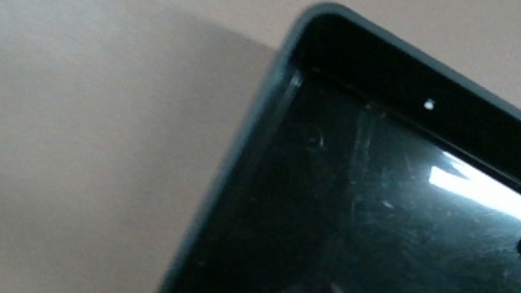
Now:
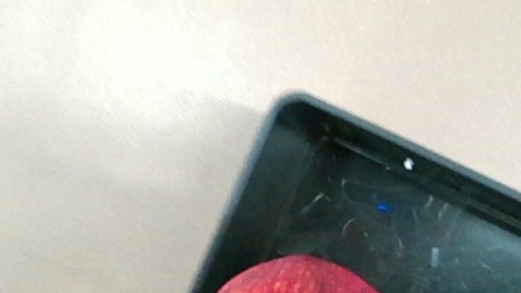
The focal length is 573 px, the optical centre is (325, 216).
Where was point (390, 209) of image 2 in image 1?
[381, 155]
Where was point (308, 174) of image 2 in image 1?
[290, 110]
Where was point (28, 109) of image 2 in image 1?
out of view
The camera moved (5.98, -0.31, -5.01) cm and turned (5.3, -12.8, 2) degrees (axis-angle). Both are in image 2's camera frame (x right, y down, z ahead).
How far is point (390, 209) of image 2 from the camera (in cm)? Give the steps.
Same point in image 1: (381, 155)
Lens distortion: small
Without the rotation = (381, 155) rotated by (-5.3, 12.8, -2) degrees = (513, 202)
Parallax in x = 513 − 390 = 123 px
Pixels from centre = 513 − 325 = 188 px
Depth = (focal length × move right − pixels from centre × move ahead) ÷ parallax = (573 × 5.98 − 188 × (-5.01)) ÷ 123 = (3426.54 − (-941.88)) ÷ 123 = 4368.42 ÷ 123 = 35.5 cm
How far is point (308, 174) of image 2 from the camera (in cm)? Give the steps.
Same point in image 1: (290, 110)
Lens distortion: small
Without the rotation = (290, 110) rotated by (-5.3, 12.8, -2) degrees = (416, 162)
Parallax in x = 416 − 308 = 108 px
Pixels from centre = 416 − 325 = 91 px
Depth = (focal length × move right − pixels from centre × move ahead) ÷ parallax = (573 × 5.98 − 91 × (-5.01)) ÷ 108 = (3426.54 − (-455.91)) ÷ 108 = 3882.45 ÷ 108 = 35.9 cm
